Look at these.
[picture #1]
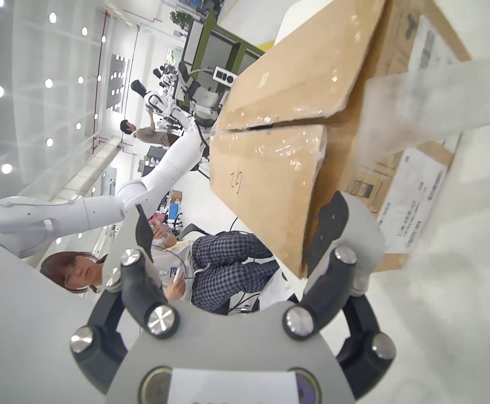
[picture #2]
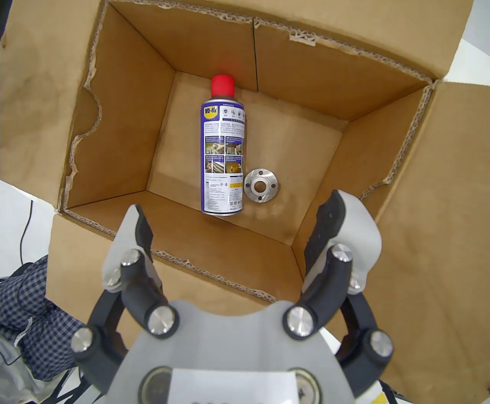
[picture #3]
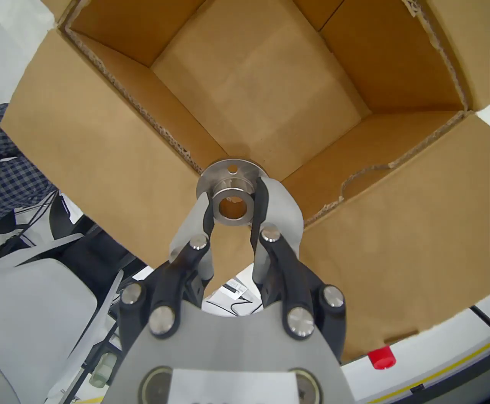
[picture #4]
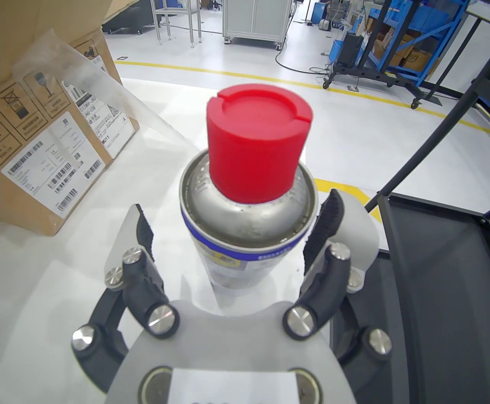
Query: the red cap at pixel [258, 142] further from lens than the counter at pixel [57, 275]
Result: No
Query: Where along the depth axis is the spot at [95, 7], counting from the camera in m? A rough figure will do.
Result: 0.17 metres
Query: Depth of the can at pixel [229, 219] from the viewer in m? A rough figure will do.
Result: 0.07 metres
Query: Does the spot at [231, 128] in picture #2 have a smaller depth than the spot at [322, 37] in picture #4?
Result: Yes
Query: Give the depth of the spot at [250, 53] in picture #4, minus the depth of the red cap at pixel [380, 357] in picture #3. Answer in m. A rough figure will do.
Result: 2.49 metres
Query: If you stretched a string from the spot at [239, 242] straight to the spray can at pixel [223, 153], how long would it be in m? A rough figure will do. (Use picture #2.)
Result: 0.13 metres
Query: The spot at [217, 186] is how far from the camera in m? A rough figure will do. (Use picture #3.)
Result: 0.13 metres
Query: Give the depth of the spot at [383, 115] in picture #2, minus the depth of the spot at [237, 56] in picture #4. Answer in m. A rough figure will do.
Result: -2.43 metres
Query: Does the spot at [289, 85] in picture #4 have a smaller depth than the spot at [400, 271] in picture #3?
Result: No
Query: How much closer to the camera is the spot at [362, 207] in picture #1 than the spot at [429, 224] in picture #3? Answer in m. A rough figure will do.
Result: 0.08 metres
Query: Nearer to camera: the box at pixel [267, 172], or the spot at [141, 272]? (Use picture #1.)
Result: The spot at [141, 272]
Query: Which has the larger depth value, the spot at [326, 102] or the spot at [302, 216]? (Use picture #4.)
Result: The spot at [326, 102]
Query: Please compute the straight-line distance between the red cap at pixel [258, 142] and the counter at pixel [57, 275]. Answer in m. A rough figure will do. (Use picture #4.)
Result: 0.28 metres
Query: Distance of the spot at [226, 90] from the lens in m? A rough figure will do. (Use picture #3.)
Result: 0.29 metres
